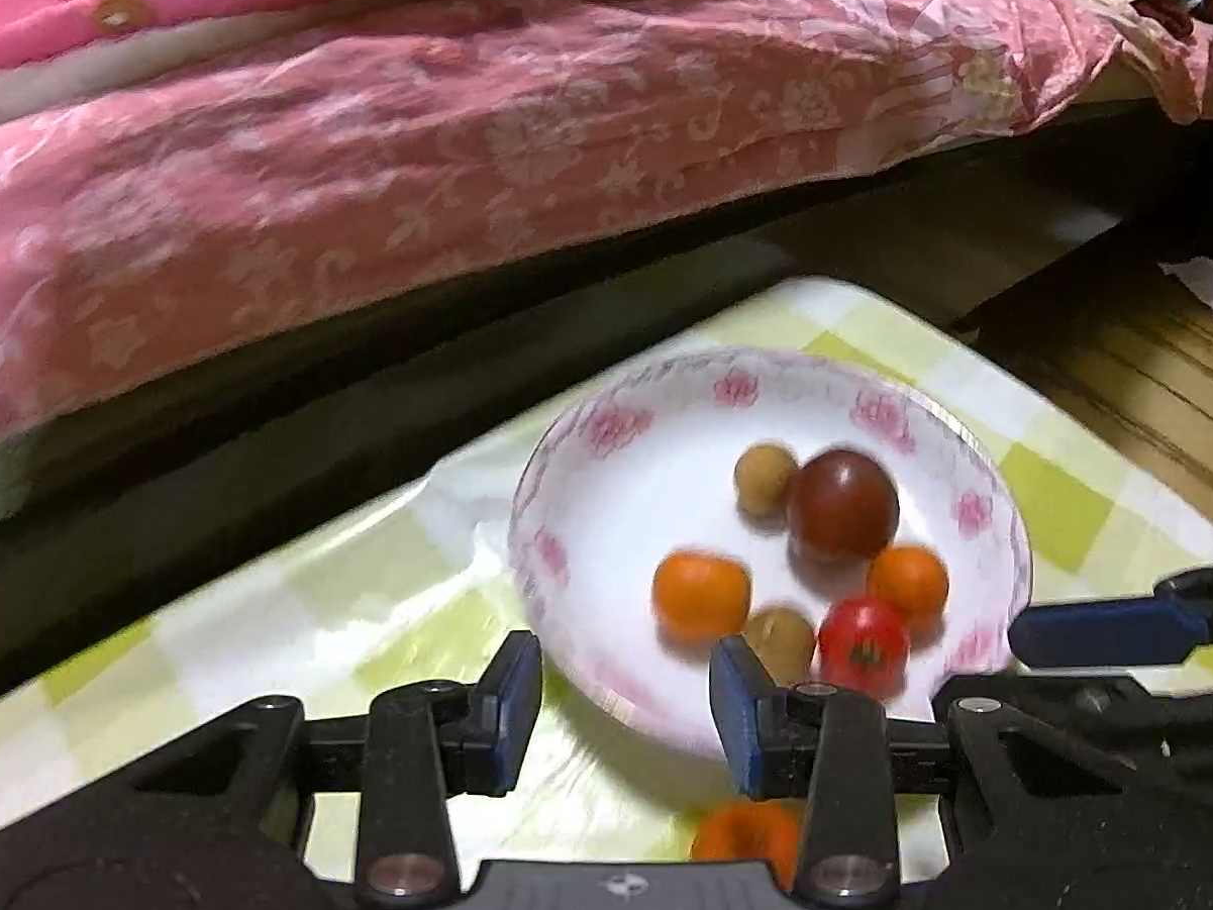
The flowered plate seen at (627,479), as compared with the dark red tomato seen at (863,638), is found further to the left in the image.
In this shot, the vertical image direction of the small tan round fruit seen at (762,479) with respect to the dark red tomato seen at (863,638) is up.
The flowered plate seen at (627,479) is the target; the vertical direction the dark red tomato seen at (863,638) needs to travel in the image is up.
